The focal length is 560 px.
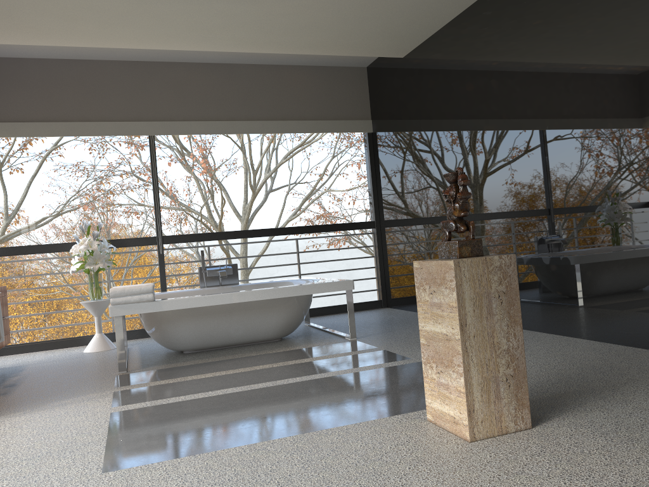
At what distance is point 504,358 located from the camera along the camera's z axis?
7.24 ft

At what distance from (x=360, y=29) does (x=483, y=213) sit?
6.67ft

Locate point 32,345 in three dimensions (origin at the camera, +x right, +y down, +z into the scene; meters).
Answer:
(-2.95, 1.08, 5.67)

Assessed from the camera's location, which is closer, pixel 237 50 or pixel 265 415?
pixel 265 415

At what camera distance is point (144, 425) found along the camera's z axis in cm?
275

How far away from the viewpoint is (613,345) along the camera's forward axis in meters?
3.64

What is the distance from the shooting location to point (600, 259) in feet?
12.3

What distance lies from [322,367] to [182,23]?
10.1 feet

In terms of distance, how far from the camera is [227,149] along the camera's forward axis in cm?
824

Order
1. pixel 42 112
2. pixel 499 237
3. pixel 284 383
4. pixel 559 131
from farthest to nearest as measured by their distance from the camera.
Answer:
pixel 42 112
pixel 499 237
pixel 559 131
pixel 284 383

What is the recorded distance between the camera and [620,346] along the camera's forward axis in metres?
3.60

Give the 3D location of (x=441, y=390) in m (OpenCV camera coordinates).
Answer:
(0.48, 0.63, 2.31)

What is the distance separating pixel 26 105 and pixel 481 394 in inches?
215

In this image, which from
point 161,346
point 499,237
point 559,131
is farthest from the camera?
point 161,346

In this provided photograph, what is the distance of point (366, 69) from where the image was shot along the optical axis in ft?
22.9

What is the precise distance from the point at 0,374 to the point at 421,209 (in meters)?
4.16

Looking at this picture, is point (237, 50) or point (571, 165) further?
point (237, 50)

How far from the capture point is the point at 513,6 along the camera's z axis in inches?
172

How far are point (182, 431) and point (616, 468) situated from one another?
1784 mm

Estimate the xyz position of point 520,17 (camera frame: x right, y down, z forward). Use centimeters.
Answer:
(150, -169, 430)

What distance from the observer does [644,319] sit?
3.45 meters

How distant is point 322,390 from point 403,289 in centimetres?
350

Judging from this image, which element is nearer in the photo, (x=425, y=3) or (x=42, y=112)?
(x=425, y=3)
